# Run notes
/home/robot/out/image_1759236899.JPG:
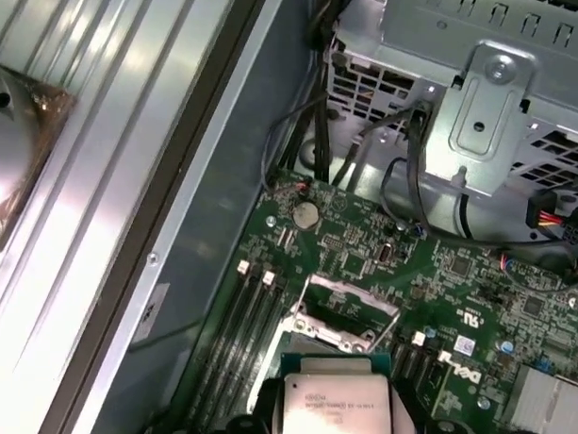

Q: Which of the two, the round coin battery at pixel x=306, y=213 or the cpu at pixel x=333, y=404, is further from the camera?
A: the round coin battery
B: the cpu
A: A: the round coin battery
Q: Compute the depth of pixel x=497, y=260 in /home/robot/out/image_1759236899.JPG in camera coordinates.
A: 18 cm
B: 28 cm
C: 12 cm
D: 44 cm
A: B: 28 cm
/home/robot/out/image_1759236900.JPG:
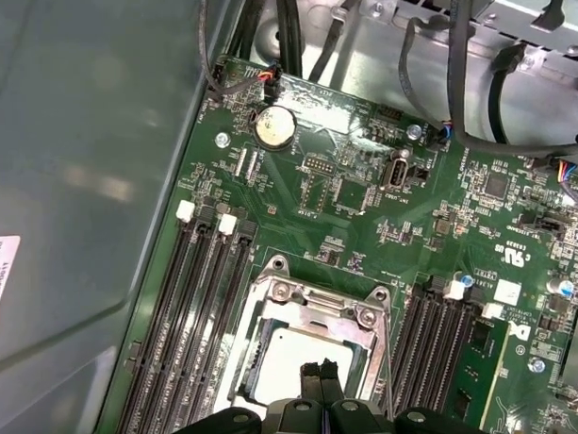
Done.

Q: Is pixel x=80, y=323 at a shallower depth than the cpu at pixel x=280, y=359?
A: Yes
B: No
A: A: Yes
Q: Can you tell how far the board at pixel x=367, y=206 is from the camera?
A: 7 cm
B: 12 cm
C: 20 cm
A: C: 20 cm
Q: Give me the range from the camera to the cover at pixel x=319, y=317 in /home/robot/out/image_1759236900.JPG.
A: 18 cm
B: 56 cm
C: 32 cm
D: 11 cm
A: A: 18 cm
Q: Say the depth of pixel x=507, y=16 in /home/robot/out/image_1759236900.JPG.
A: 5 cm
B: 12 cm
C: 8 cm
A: B: 12 cm
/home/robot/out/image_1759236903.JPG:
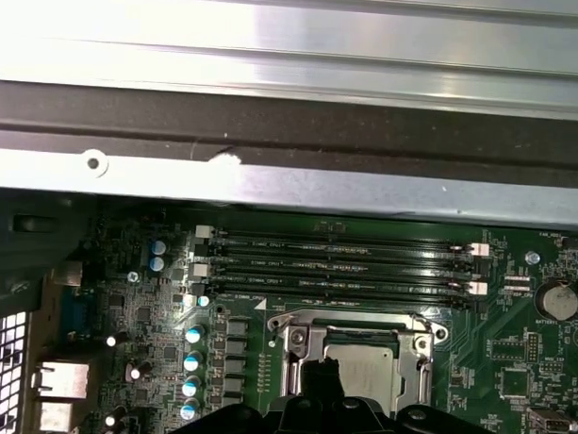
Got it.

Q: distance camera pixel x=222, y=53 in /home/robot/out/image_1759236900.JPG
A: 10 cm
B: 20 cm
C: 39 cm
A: B: 20 cm
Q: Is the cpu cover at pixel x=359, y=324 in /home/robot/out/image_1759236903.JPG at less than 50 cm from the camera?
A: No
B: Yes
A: B: Yes
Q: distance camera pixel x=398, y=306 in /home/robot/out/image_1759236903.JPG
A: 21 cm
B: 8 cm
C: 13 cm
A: A: 21 cm
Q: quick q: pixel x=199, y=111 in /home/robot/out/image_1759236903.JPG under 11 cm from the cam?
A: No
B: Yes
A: B: Yes
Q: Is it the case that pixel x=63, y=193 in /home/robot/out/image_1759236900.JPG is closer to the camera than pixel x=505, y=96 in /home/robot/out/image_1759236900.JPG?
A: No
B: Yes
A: B: Yes
